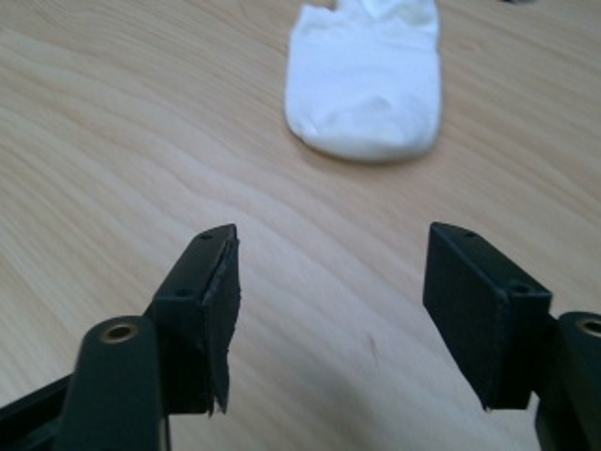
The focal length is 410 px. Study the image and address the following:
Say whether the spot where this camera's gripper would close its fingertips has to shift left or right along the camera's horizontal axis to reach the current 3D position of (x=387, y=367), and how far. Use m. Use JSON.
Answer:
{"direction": "right", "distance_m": 0.021}

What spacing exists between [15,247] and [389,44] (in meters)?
0.210

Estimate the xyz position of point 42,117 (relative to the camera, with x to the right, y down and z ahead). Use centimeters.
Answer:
(-12.3, -5.1, 19.3)

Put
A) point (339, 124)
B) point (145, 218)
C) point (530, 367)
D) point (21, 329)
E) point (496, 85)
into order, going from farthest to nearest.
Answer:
1. point (496, 85)
2. point (339, 124)
3. point (145, 218)
4. point (21, 329)
5. point (530, 367)

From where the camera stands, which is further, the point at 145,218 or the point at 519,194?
the point at 519,194

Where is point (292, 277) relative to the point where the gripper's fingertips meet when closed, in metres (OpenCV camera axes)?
(-0.012, 0.013, 0.044)

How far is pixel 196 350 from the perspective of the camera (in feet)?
0.225

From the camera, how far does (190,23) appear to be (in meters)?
0.246

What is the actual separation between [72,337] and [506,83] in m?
0.252

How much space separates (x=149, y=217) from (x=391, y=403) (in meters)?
0.115

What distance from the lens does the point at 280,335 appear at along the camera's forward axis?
5.63 inches

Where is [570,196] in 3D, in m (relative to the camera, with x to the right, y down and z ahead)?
(0.127, -0.014, 0.192)

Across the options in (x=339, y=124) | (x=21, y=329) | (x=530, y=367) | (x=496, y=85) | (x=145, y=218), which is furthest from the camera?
(x=496, y=85)

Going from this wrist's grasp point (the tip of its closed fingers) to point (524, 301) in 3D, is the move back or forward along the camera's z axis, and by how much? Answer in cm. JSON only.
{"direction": "back", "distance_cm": 4.6}

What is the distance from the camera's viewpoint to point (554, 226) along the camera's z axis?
0.181 m

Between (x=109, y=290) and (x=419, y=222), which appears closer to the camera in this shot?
(x=109, y=290)

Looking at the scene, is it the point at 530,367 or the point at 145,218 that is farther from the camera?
the point at 145,218

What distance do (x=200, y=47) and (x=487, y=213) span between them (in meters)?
0.178

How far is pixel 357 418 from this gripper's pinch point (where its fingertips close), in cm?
5.9

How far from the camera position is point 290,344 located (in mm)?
142

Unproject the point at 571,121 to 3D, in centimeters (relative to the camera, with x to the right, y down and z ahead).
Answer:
(14.9, -5.7, 22.3)

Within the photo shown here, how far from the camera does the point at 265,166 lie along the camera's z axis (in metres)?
0.186

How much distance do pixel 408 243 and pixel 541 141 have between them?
0.104 metres

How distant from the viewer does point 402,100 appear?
7.99 inches

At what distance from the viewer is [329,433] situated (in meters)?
0.127

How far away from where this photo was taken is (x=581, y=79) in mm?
245

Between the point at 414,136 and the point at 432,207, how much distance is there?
0.036 m
